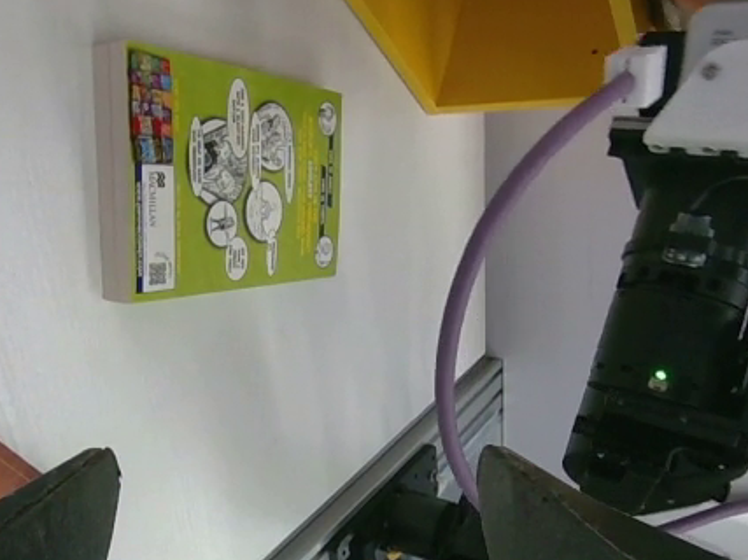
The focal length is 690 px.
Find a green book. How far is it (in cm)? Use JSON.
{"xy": [218, 153], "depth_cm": 39.4}
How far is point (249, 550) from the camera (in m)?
0.52
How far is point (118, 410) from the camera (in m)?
0.40
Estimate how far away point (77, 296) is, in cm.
36.1
